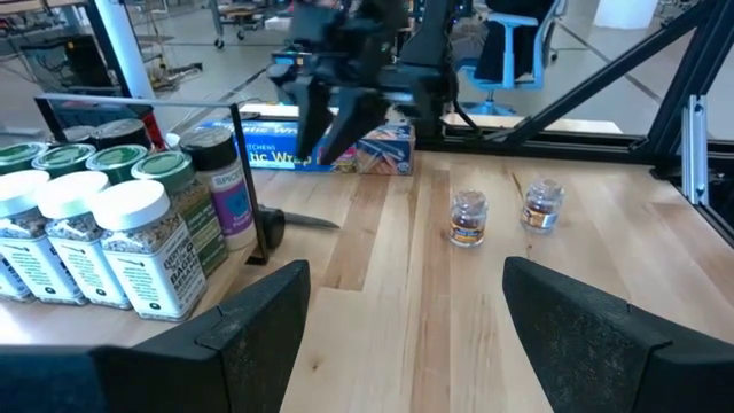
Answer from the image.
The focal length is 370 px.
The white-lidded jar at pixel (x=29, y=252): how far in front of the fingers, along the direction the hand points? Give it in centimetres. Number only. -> 15.6
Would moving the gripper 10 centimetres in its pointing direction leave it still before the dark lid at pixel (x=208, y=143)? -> yes
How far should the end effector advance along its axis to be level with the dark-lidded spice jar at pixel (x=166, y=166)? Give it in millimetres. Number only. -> 180
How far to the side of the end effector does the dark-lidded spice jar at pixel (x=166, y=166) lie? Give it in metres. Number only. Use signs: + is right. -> -0.166
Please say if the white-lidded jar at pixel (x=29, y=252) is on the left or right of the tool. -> left
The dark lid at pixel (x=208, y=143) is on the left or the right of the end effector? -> left
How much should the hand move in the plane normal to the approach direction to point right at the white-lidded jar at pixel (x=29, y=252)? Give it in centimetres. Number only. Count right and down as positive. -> (-27.1, 7.2)
